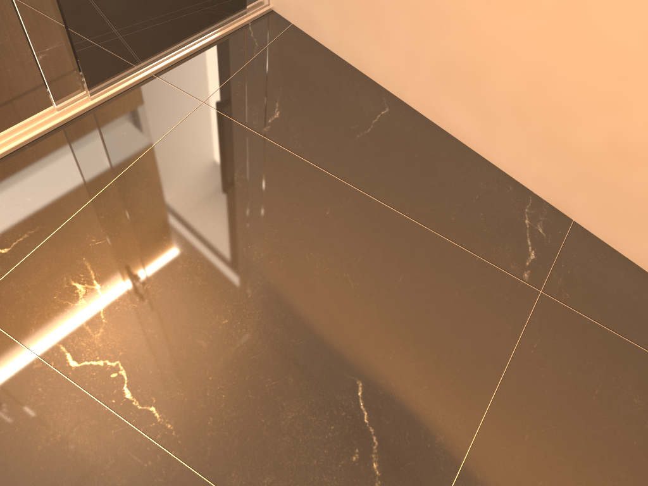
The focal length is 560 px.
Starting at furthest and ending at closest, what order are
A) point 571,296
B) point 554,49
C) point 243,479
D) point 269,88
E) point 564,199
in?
point 269,88 → point 564,199 → point 571,296 → point 554,49 → point 243,479

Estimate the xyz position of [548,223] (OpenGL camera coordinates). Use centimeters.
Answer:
(76, 7, -191)

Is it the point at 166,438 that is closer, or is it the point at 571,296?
the point at 166,438

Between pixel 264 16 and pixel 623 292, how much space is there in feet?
5.66

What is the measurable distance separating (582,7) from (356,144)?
0.82 metres

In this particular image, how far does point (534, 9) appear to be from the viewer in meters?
1.59

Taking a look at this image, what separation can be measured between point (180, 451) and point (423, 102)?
145cm

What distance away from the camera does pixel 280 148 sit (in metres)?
1.96

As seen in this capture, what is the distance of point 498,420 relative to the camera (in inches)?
60.1

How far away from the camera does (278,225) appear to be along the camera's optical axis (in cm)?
179

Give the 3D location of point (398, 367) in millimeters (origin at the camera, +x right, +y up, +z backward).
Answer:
(209, -351, -1575)

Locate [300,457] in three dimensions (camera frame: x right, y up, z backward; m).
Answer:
(-0.06, -0.54, -1.42)

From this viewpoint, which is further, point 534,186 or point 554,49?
point 534,186

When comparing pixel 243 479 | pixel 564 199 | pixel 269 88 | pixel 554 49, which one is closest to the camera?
pixel 243 479

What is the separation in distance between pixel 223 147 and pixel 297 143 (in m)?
0.26

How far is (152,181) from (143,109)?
0.33 meters

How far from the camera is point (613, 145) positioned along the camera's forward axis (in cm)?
167

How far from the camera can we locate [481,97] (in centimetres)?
189

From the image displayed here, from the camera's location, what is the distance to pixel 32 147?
1846 mm

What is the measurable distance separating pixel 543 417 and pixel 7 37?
226 centimetres

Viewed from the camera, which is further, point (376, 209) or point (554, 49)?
point (376, 209)

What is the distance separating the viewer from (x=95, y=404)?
143 cm

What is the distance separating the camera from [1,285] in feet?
5.17
